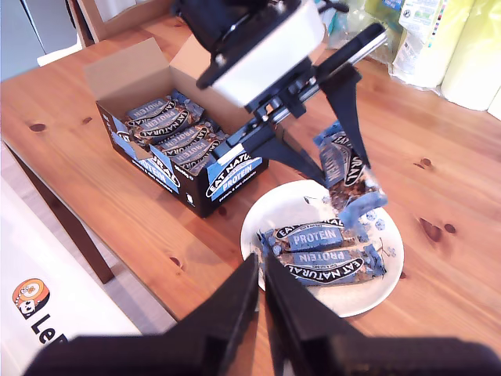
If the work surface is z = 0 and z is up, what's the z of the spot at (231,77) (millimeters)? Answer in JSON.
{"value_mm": 289}
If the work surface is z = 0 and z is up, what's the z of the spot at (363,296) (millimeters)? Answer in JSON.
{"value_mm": 18}
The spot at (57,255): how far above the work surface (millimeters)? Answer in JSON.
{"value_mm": 16}
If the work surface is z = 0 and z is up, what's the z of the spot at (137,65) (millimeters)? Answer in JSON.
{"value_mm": 103}
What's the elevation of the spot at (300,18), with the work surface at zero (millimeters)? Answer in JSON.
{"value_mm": 316}
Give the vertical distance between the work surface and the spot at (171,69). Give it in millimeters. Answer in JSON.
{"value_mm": 82}
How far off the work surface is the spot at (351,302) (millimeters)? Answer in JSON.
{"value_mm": 16}
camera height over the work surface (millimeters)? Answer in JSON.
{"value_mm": 398}
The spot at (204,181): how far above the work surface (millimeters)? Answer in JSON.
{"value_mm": 72}
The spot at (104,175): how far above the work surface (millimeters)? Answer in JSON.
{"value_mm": 0}
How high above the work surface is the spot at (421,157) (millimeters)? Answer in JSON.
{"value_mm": 0}
